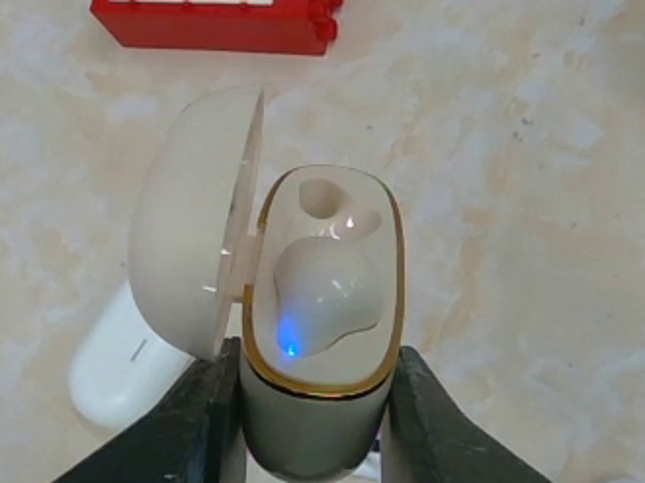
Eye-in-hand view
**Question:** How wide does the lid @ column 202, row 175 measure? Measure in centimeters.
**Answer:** 1.5 centimeters

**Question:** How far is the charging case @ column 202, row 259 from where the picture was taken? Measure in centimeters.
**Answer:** 11.0 centimeters

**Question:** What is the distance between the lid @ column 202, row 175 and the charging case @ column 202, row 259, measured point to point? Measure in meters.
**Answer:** 0.013 meters

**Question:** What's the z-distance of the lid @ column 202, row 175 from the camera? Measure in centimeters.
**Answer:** 11.7 centimeters

